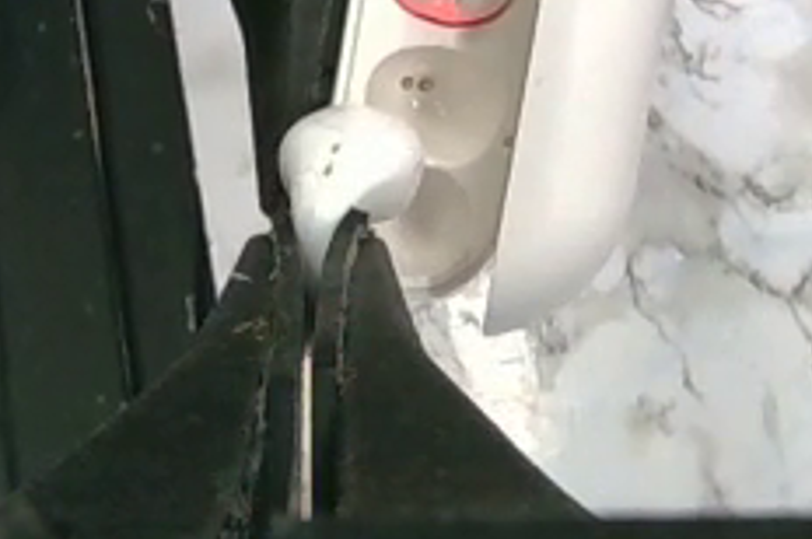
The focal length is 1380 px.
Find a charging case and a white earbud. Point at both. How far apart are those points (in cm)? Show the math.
Charging case: pixel (530, 99), depth ~ 15.1 cm
White earbud: pixel (351, 159), depth ~ 14.7 cm
Offset across the image ~ 2.0 cm
Depth offset = 15.1 - 14.7 = 0.4 cm
Total distance = sqrt(offset across the image**2 + depth offset**2) = sqrt(2.0**2 + 0.4**2) = 2.0 cm
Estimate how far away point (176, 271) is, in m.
0.49
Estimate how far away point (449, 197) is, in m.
0.17
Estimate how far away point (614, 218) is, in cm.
15.6
